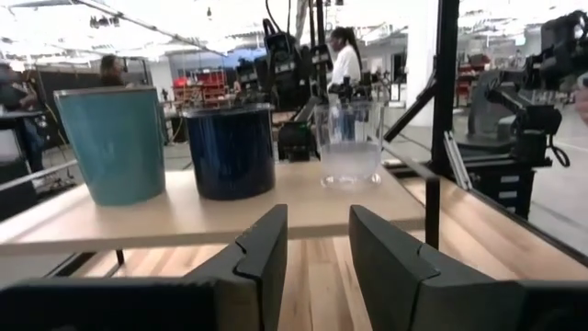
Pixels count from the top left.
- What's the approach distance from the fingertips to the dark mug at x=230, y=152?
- about 17.4 cm
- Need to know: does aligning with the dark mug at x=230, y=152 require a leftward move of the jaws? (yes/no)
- yes
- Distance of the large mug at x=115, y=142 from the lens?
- about 28.2 cm
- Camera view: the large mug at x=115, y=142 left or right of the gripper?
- left
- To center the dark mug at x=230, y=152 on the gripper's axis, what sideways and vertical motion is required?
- 7.3 cm to the left and 2.7 cm down
